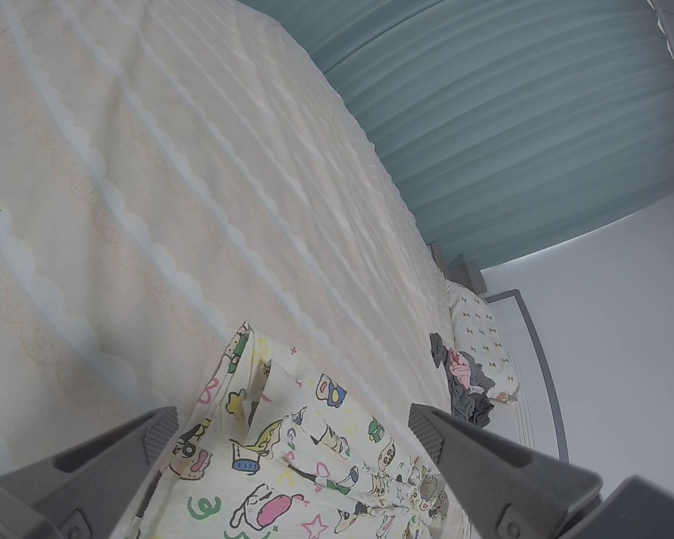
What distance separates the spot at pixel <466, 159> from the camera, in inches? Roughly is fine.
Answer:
53 in or so.
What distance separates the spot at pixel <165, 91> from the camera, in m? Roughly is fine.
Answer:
It's roughly 0.19 m from the lens.
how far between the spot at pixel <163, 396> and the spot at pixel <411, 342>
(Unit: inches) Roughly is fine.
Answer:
Close to 20 in.
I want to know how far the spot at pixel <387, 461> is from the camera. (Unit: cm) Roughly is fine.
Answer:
I'd estimate 30 cm.
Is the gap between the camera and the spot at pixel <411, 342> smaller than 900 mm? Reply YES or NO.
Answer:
YES
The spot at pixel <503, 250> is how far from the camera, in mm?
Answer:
1685 mm or so.
